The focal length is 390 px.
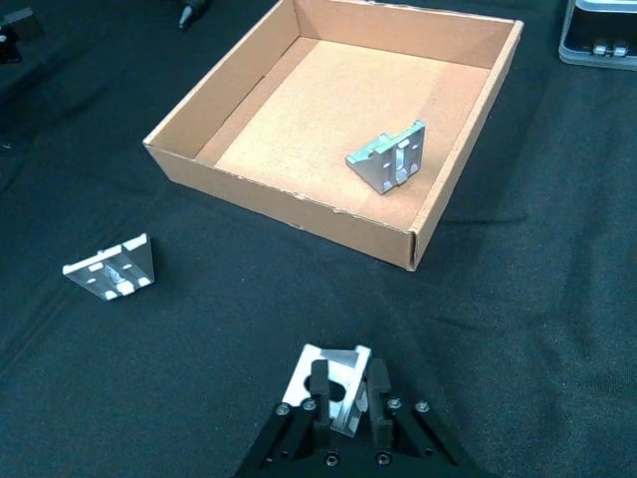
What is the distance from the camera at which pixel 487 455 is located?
7.03 inches

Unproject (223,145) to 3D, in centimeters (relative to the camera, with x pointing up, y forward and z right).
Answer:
(7.5, 31.2, -7.5)

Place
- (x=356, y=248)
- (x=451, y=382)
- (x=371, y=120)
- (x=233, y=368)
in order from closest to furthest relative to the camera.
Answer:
(x=451, y=382) → (x=233, y=368) → (x=356, y=248) → (x=371, y=120)

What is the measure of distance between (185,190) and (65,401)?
155mm

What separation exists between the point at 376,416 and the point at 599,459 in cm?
11.6

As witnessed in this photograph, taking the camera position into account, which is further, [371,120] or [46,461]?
[371,120]

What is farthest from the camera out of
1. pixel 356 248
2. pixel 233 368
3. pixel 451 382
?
pixel 356 248

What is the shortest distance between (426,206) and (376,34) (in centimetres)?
20.9

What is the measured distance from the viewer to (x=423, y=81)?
1.044 feet

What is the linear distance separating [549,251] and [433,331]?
85 millimetres

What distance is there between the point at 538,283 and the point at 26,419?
0.982 ft

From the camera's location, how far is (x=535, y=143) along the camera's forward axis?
0.27 m

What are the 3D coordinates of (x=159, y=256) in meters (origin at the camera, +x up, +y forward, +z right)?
(-0.011, 0.266, -0.107)

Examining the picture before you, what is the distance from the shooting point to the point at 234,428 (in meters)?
0.20

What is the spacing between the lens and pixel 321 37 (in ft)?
1.21

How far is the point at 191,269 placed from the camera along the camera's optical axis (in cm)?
25.7

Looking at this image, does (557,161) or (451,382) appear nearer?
(451,382)

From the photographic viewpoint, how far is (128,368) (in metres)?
0.23

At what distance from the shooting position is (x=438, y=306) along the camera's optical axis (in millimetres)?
219

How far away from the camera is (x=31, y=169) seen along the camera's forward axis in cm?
33.6

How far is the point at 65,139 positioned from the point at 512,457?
409 mm

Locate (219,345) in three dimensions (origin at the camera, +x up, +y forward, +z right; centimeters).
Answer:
(-6.1, 22.6, -5.7)

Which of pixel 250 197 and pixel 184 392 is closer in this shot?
pixel 184 392
